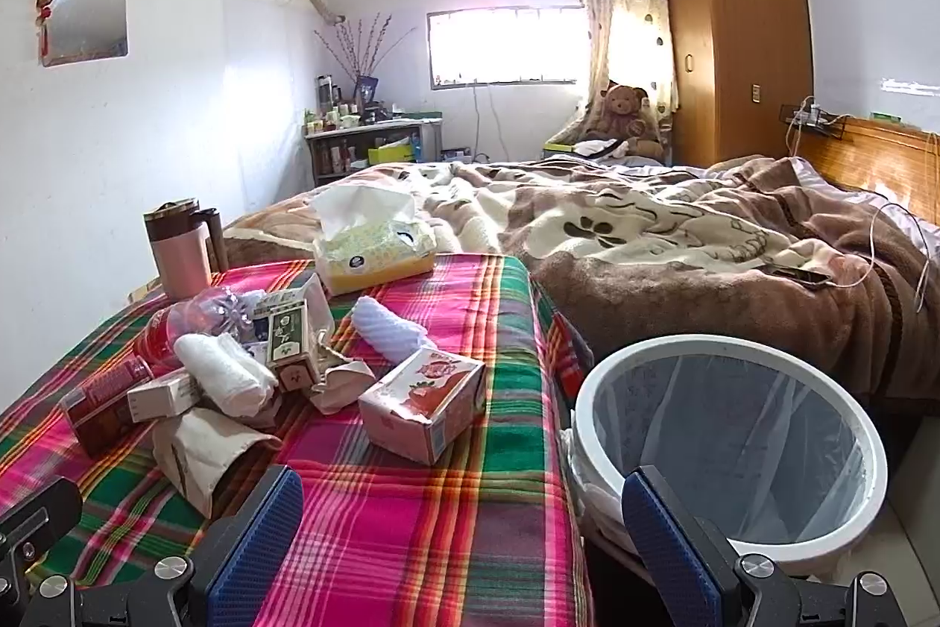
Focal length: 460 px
**37 millimetres wide hole, the tissue box located at 429,397 pass or not
Reply YES or NO.**
NO.

**Give me the range from the camera to the tissue box located at 429,397. No need to be exact. Don't use digits.**
Two hundred seventy-one millimetres.

**Which lies at a shorter distance from the camera: the white bin located at 760,444 or the small box located at 172,394?**
The small box.

